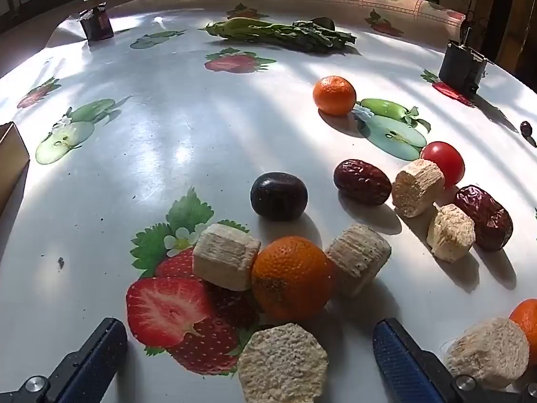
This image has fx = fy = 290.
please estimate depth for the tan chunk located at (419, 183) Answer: 0.130 metres
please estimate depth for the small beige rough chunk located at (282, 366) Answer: 0.085 metres
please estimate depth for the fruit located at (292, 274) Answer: 0.098 metres
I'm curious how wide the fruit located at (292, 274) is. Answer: 0.030 metres
